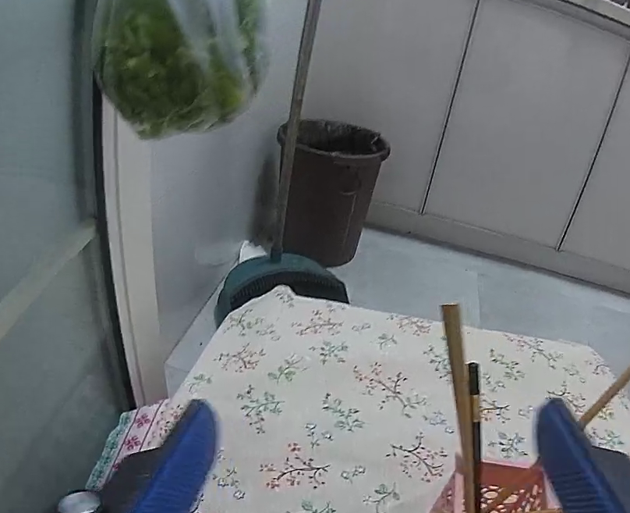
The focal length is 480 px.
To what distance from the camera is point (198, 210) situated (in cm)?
84.1

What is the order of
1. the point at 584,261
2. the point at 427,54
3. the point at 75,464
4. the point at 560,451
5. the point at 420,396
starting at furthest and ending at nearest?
the point at 584,261 > the point at 427,54 > the point at 420,396 > the point at 75,464 > the point at 560,451

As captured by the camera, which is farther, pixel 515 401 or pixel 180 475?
pixel 515 401

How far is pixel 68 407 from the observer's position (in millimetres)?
382

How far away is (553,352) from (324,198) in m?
0.617

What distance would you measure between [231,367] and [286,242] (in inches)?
26.07

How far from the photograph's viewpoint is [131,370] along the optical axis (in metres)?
0.455

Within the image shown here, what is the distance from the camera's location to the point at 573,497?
3.11 inches

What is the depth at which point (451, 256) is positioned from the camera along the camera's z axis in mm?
1284

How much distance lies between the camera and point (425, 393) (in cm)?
48.5

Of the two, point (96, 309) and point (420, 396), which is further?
point (420, 396)

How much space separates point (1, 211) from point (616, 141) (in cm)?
126.5

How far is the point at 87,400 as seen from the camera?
1.369 feet

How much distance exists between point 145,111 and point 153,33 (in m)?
0.040

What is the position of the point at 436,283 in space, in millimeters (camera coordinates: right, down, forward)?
(301, 65, 1171)

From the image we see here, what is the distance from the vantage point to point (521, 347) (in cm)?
56.3

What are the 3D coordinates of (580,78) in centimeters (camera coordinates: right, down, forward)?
(63.1, -44.8, 98.8)

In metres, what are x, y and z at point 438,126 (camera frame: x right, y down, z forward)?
(0.305, -0.330, 1.156)

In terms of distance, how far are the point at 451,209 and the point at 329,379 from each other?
0.886m

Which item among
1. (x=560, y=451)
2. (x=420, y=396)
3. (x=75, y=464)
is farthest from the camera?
(x=420, y=396)

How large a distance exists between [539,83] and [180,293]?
0.940 metres

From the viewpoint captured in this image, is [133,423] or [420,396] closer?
[133,423]

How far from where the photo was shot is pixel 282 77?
1096mm
